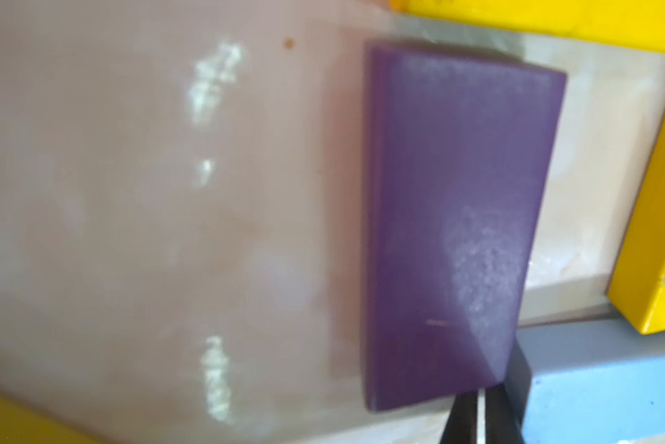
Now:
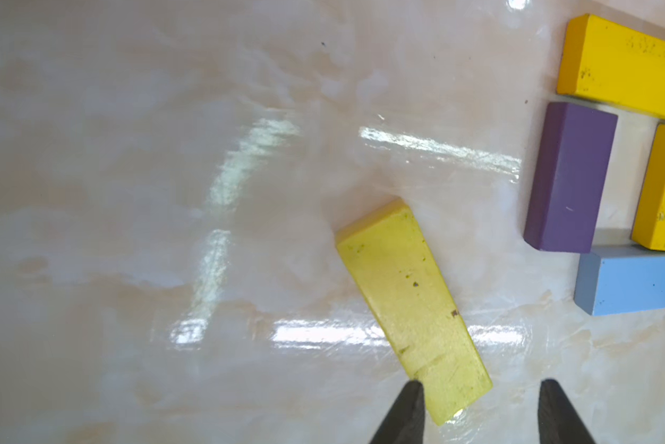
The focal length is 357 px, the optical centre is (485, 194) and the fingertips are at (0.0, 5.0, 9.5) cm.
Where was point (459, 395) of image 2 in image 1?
out of view
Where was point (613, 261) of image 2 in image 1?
[560, 376]
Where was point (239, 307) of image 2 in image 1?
out of view
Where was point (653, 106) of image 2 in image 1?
out of view
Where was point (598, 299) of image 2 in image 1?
[529, 440]
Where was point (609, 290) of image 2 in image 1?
[550, 426]
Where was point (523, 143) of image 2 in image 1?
[313, 154]
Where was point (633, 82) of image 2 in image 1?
out of view
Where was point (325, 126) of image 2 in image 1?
out of view
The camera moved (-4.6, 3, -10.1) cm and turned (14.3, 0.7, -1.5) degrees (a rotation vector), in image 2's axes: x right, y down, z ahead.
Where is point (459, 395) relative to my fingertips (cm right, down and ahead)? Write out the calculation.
Match in image 1: out of view, so can't triangulate
Estimated depth ≈ 15.4 cm
Right of the camera ≈ -1.1 cm
Down from the camera ≈ 8.1 cm
Offset = (right, down, depth) - fingertips = (-1.1, 8.1, 15.4) - (0.0, 5.0, 9.5) = (-1.1, 3.1, 5.9) cm
Between the fingers? no
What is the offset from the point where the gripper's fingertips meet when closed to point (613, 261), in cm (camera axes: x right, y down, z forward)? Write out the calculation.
Match in image 1: (560, 376)
Lens distortion: small
Without the rotation = (560, 376) rotated by (-14.3, -0.7, 1.5) degrees = (562, 509)
Disparity in y = 509 - 261 = 248 px
Pixels from centre = 509 - 194 = 315 px
Depth = (focal length · move down - pixels from centre · move ahead) / disparity = (357 · 3 - 315 · (-10.1)) / 248 = (1071 - (-3181.5)) / 248 = 4252.5 / 248 = 17.1 cm
Right of the camera ≈ 6.2 cm
Down from the camera ≈ 3.0 cm
Offset = (right, down, depth) - fingertips = (6.2, 3.0, 17.1) - (0.0, 5.0, 9.5) = (6.2, -2.0, 7.6) cm
Between the fingers? no
